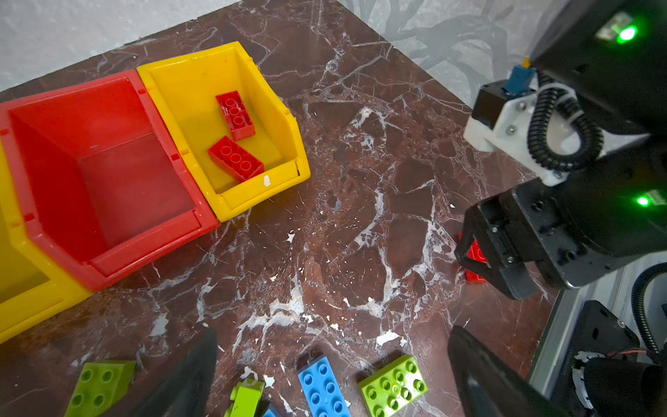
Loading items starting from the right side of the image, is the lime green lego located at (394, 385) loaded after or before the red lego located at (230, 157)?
before

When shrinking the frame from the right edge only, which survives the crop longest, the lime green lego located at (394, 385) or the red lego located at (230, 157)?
the red lego

